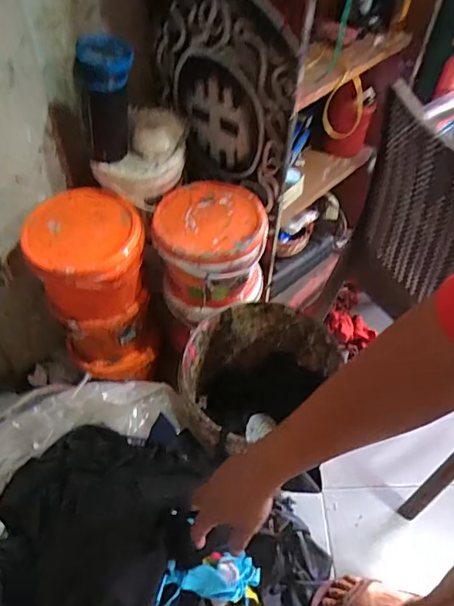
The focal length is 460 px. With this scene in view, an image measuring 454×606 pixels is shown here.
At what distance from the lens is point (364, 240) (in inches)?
35.75

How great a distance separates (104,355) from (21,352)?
0.788 feet

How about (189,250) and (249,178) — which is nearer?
(189,250)

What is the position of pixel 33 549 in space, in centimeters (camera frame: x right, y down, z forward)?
(-28.9, 36.7, 68.8)

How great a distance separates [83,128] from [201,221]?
0.288 meters

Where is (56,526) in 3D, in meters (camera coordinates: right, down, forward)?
(-0.257, 0.337, 0.695)

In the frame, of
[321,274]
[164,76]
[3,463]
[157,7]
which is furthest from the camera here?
[321,274]

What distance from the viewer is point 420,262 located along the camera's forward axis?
2.494 ft

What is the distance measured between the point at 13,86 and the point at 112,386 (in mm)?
539

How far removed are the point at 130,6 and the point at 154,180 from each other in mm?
300

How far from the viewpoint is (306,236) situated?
4.131 feet

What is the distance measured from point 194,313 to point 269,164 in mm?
337

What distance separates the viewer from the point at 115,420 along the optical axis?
2.657ft

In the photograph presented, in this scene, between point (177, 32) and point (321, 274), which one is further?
point (321, 274)

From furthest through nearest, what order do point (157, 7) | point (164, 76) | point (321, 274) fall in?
point (321, 274)
point (164, 76)
point (157, 7)

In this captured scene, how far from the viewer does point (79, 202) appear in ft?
2.888

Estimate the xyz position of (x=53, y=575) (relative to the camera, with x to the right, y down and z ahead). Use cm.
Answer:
(-25.3, 39.7, 67.1)

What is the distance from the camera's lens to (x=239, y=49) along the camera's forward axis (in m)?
0.743

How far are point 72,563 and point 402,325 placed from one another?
2.032 feet

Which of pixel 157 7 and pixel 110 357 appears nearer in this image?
pixel 157 7

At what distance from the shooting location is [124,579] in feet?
2.238

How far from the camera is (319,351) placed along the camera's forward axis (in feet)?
3.088

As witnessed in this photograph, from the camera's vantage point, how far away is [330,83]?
868mm
